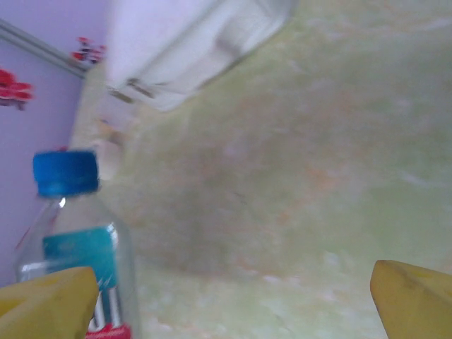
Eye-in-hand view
Gripper's leading side when heading for the bottle at pixel (75, 232), camera view: left or right? -> left
The bottle at pixel (75, 232) sits toward which compass direction, east or west, if this photo was taken with the camera level and looking north? -> west
